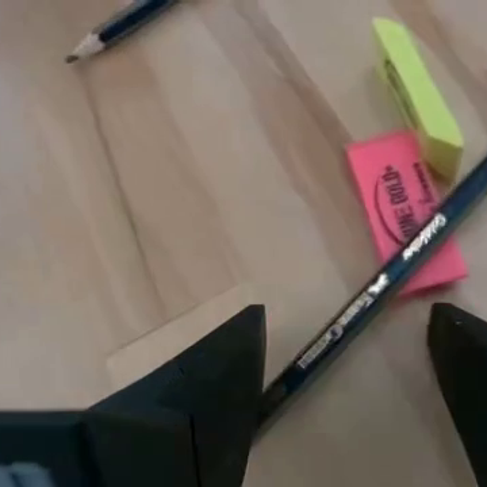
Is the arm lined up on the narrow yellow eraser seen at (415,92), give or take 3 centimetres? no
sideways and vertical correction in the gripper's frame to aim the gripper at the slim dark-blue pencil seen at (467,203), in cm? In the end effector's frame, pointing the fingers straight at the slim dark-blue pencil seen at (467,203) calls for a shift of 3.3 centimetres to the right and 2.4 centimetres up.
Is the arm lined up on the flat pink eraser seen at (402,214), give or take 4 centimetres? yes
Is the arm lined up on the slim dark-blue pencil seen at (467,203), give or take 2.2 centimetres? no
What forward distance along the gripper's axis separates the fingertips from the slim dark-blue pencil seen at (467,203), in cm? About 2.0 centimetres, forward only.
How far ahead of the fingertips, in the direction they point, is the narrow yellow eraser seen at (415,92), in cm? 3.1 centimetres or so.
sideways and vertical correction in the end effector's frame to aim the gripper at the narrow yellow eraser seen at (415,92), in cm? Aligning the claw with the narrow yellow eraser seen at (415,92) in gripper coordinates takes 1.9 centimetres to the right and 5.3 centimetres up.
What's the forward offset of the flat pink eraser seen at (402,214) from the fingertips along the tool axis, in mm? The flat pink eraser seen at (402,214) is 19 millimetres ahead.
